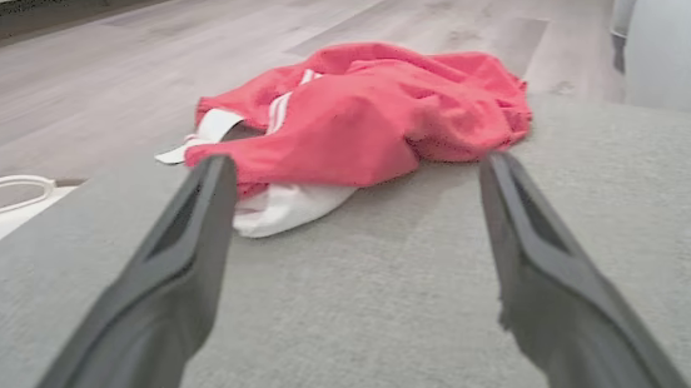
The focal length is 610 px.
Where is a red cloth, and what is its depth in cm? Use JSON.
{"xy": [401, 107], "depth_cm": 33.4}
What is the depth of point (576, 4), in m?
2.804
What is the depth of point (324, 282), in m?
0.290
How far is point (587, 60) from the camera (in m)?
1.961
